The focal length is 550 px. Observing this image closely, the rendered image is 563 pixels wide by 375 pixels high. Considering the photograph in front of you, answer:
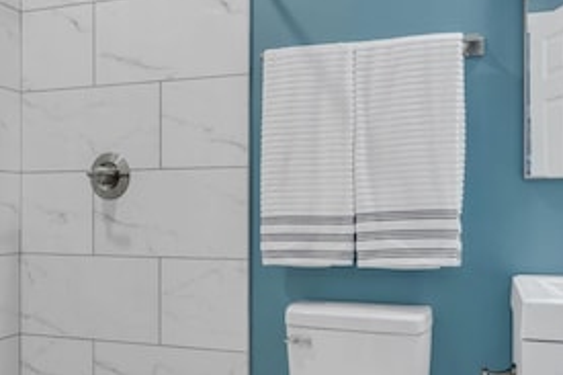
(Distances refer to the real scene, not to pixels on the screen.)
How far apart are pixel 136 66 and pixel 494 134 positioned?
47.2 inches

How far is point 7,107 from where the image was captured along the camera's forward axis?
2.07 meters

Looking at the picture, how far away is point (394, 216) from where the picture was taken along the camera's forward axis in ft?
4.99

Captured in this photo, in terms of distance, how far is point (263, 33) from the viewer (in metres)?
1.80

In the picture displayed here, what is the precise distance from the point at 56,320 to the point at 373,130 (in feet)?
4.36

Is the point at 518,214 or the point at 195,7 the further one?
the point at 195,7

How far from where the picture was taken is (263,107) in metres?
1.70

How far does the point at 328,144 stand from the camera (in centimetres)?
160

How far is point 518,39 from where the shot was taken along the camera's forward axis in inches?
59.8

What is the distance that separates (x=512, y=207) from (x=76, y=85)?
1526mm

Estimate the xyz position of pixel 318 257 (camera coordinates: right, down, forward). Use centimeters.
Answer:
(11, 20, 160)

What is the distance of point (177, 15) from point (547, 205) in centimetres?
132

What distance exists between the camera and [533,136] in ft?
4.86

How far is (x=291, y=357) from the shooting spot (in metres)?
1.58

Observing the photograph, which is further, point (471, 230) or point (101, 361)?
point (101, 361)

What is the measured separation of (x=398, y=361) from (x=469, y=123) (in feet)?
2.30

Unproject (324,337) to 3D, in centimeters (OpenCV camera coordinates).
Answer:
(13, 42, 153)

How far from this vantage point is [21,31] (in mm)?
2131

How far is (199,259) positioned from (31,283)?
0.68 m

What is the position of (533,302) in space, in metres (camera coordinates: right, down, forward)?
(0.50, 0.23, 1.05)
